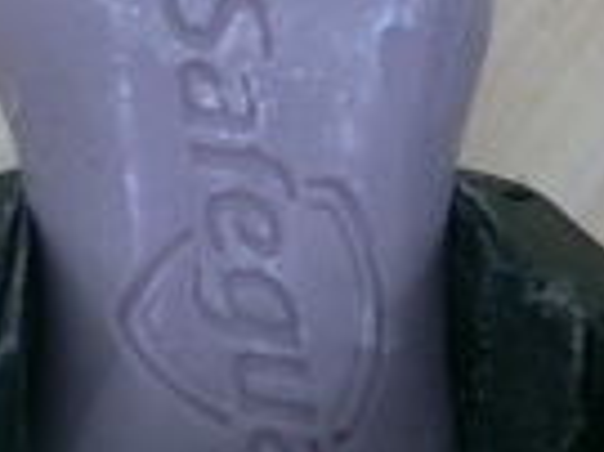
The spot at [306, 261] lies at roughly 7.2 cm from the camera.
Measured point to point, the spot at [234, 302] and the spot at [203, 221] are 0.6 cm apart.
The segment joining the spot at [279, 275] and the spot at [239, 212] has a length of 0.5 cm.
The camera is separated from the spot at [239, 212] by 7.1 cm.
